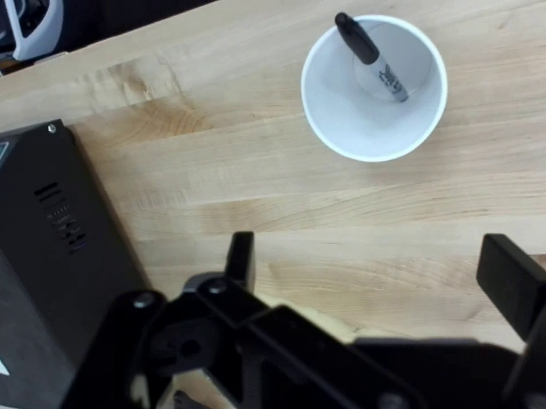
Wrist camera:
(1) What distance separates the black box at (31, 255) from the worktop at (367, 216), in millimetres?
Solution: 350 mm
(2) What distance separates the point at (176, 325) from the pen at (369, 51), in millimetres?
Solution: 204 mm
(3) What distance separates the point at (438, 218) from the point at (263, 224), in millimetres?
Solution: 186 mm
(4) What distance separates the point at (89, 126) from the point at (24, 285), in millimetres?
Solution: 187 mm
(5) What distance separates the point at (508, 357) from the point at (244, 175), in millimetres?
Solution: 371 mm
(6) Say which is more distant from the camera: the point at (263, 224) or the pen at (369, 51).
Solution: the point at (263, 224)
